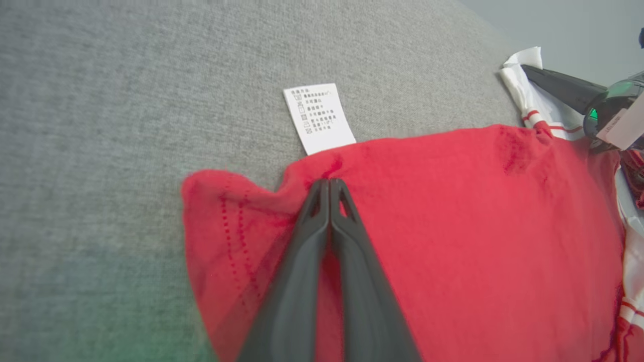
Q1. How far do you reckon the surface at (87, 100) is from the surface at (520, 239)? I need it in cm.
A1. 22.4 cm.

Q2. Is the surface at (204, 218) or the surface at (390, 168) the nearer one?
A2. The surface at (204, 218).

Q3. is the surface at (520, 239) closer than 20 cm to the camera
A3. Yes.

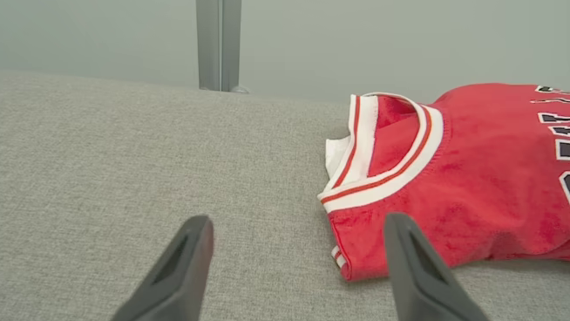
Q4. How far do you reckon the surface at (297, 93) is from the surface at (243, 111)? I need it in cm.
A4. 40.3 cm.

Q5. Is the surface at (297, 93) or the surface at (369, 152) the nearer one?
A5. The surface at (369, 152).

Q6. is the surface at (233, 102) closer than 20 cm to the camera
A6. No.

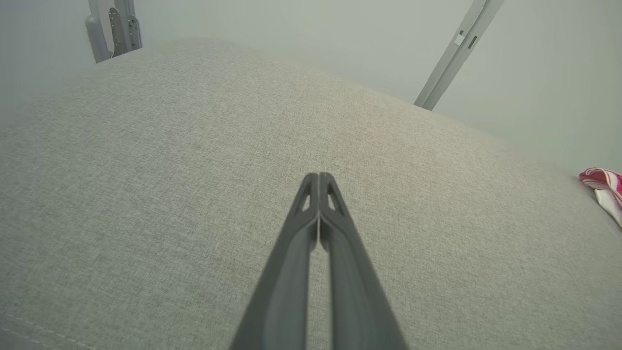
Q7. How far do you reckon the surface at (76, 289) is from the surface at (378, 172)? I need it in cm.
A7. 25.0 cm.

Q8. Is the surface at (475, 304) or the surface at (378, 172) the nearer one?
A8. The surface at (475, 304).

Q9. is the surface at (243, 275) closer than 24 cm to the camera
A9. Yes.

